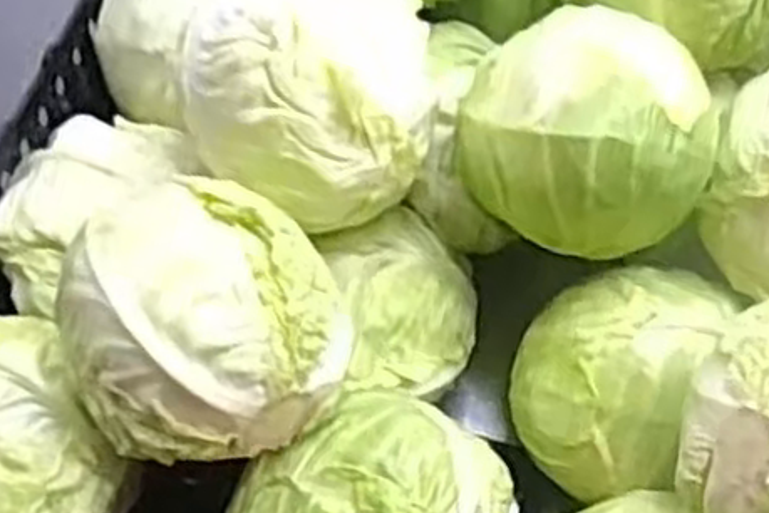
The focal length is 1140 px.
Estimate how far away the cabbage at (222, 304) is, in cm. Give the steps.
Opposite edges: (56, 321), (351, 321)
Actual size ≈ 13.3 cm
Size in the image = 351 − 56 = 295 px
Distance from the camera = focal length × actual size ÷ size in the image = 1140 × 13.3 ÷ 295 = 51.4 cm
